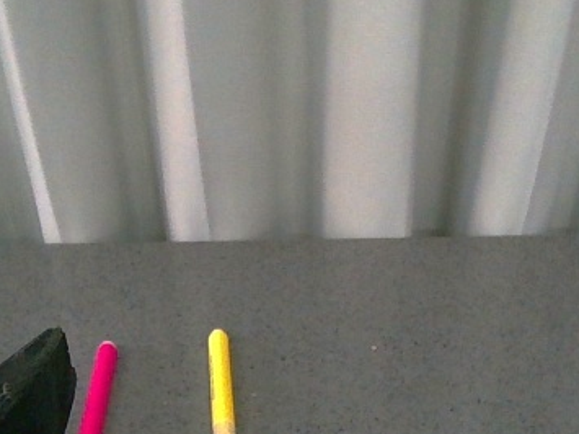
[request] Could you estimate how far the surface at (162, 359) is from the camera, in millimeters?
[reply] Maybe 510mm.
[request] Please determine how far apart the surface at (178, 224) and the surface at (101, 43) are. In millimeters, please.
[reply] It comes to 193mm.
[request] How far is it from the surface at (459, 385) over to the surface at (486, 191), in millimeters?
[reply] I get 238mm.
[request] Please report how much more distance separates the camera from the surface at (486, 191) than from the surface at (18, 330). In millimeters, please.
[reply] The surface at (486, 191) is farther by 110mm.
[request] Estimate, in the real 3D scene, the distance from the surface at (162, 359) to the surface at (393, 301). In millimeters, please.
[reply] About 206mm, straight-line.
[request] Which is nearer in depth, the surface at (178, 224) or the surface at (459, 385)?
[reply] The surface at (459, 385) is nearer the lens.
[request] Say the depth of the surface at (393, 301). In millimeters, please.
[reply] Maybe 576mm.
